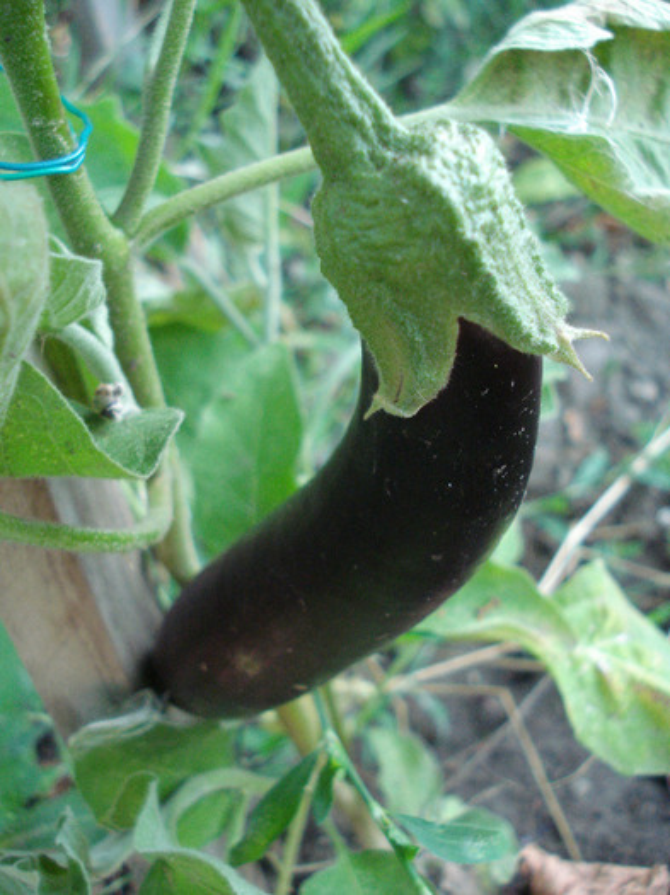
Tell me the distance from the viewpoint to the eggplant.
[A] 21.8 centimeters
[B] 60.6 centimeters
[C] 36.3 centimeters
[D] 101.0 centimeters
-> [C] 36.3 centimeters
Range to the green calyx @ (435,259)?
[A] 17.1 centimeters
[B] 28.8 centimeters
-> [B] 28.8 centimeters
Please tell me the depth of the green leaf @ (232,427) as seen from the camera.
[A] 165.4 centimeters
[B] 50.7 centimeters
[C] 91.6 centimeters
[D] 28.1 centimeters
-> [B] 50.7 centimeters
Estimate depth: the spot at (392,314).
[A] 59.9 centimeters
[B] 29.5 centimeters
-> [B] 29.5 centimeters
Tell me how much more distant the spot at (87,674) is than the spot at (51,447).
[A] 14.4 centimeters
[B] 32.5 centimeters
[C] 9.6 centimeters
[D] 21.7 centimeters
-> [C] 9.6 centimeters
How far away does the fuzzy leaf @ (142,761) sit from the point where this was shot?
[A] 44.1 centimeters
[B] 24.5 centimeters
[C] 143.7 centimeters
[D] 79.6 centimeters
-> [A] 44.1 centimeters
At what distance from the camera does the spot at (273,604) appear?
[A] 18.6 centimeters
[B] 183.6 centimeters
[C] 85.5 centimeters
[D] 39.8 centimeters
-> [D] 39.8 centimeters
